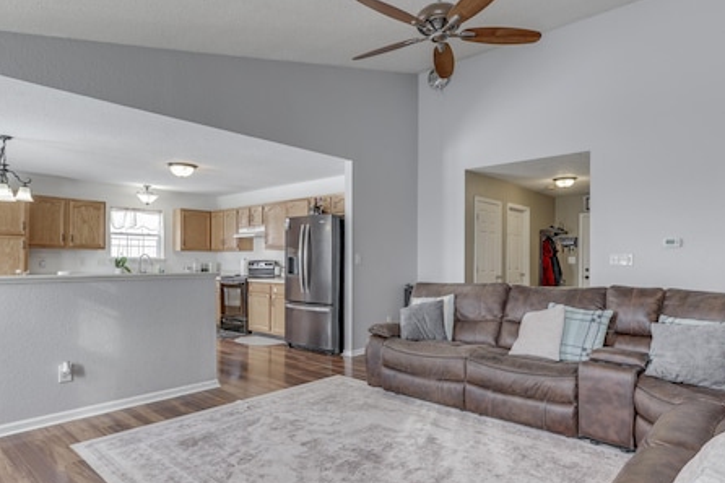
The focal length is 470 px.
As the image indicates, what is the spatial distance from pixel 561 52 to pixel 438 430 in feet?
14.0

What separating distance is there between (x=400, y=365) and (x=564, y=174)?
12.9 feet

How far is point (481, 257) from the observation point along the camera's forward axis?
251 inches

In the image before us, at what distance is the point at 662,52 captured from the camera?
4.59 metres

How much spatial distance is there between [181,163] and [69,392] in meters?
3.19

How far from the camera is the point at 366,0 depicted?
2868 millimetres

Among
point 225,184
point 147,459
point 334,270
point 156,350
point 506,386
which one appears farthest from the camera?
point 225,184

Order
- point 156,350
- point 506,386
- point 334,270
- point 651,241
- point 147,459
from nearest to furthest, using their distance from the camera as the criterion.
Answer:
point 147,459 → point 506,386 → point 156,350 → point 651,241 → point 334,270

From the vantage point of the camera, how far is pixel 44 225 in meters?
6.55

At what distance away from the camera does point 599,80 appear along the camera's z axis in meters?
4.98

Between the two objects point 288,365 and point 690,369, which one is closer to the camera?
point 690,369

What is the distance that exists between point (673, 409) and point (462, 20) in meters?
2.50

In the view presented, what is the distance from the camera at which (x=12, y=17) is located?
307 centimetres

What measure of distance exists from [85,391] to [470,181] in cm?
480

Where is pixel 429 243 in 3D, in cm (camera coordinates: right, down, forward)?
(91, 3, 637)

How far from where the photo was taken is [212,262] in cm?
877

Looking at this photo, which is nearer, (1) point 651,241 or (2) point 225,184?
(1) point 651,241

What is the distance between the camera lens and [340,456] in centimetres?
274

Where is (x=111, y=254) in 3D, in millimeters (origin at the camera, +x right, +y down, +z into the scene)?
(-4011, 219, 7453)

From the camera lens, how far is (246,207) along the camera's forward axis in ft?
26.1

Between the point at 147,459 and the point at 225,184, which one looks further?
the point at 225,184

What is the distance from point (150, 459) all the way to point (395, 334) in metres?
2.25

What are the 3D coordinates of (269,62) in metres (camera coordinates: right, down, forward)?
(-0.95, -1.81, 4.88)
